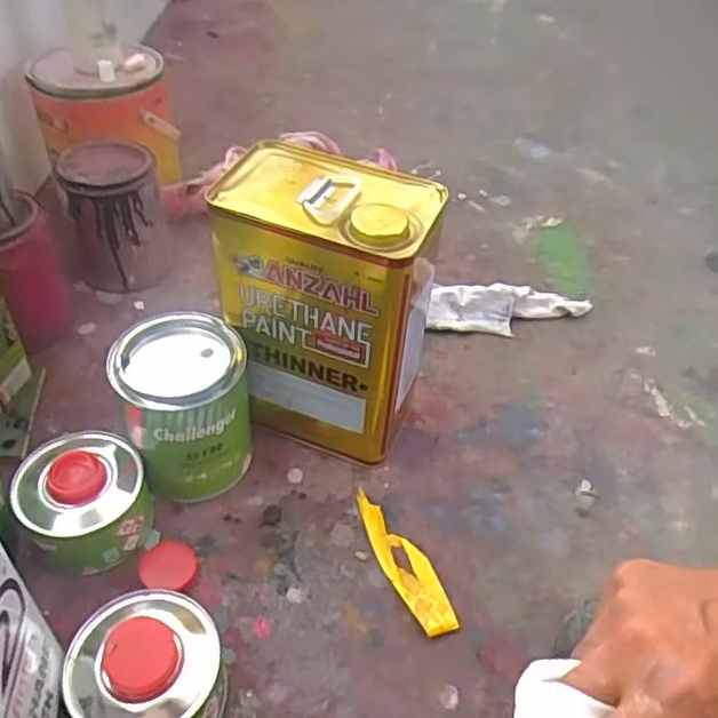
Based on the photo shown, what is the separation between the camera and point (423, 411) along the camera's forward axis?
0.735 m

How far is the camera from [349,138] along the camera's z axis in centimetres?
120.1

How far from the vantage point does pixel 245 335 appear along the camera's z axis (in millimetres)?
622

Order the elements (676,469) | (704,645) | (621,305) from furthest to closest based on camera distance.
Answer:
(621,305)
(676,469)
(704,645)

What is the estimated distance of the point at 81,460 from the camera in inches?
22.95

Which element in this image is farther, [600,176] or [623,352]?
[600,176]

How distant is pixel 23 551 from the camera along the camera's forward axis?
58.2 cm

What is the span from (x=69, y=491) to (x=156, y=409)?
0.311ft

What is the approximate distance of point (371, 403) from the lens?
0.617 metres

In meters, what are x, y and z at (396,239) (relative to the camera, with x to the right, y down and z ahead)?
(0.027, -0.087, 0.519)

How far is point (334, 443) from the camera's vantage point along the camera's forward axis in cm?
68.5

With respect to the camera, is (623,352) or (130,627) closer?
(130,627)

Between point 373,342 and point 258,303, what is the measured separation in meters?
0.103

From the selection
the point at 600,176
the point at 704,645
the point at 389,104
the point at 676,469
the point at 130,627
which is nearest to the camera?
the point at 704,645

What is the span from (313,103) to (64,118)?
0.523 m

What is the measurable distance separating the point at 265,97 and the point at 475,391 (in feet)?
2.538

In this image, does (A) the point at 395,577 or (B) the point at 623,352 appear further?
(B) the point at 623,352

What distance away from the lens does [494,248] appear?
0.943 metres

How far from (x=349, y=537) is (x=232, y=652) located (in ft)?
0.448

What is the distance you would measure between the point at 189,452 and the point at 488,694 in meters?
0.304

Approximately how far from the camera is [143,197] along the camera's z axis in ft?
2.628

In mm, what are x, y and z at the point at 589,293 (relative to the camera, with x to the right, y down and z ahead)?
(285, -81, 878)

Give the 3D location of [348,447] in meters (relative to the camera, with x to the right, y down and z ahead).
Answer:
(-0.010, 0.085, 0.679)
